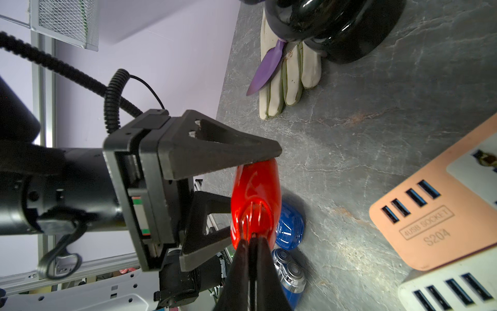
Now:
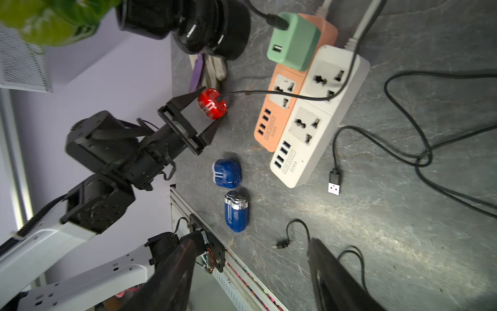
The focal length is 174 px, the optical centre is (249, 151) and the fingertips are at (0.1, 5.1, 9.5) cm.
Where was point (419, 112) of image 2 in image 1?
out of view
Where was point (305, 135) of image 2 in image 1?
out of view
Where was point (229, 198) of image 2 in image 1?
[279, 263]
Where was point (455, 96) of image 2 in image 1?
out of view
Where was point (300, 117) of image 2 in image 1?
out of view
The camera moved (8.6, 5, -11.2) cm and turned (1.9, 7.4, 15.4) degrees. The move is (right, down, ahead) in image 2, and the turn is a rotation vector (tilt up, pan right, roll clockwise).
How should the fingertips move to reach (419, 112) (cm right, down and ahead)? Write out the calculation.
Same point in image 1: out of view, so can't triangulate
Estimated depth: about 15.6 cm
Right of the camera: about 15.2 cm
Down from the camera: about -3.2 cm
From the fingertips = (right, down, depth) - fingertips = (15.2, -3.2, 15.6) - (0.1, 5.1, 9.5) = (15.1, -8.3, 6.1) cm
Would the fingertips close on that exact spot? no
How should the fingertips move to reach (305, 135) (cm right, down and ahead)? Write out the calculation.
Same point in image 1: out of view, so can't triangulate
Estimated depth: about 20.8 cm
Right of the camera: about 6.6 cm
Down from the camera: about -1.7 cm
From the fingertips = (right, down, depth) - fingertips = (6.6, -1.7, 20.8) - (0.1, 5.1, 9.5) = (6.5, -6.8, 11.3) cm
Would the fingertips close on that exact spot? no
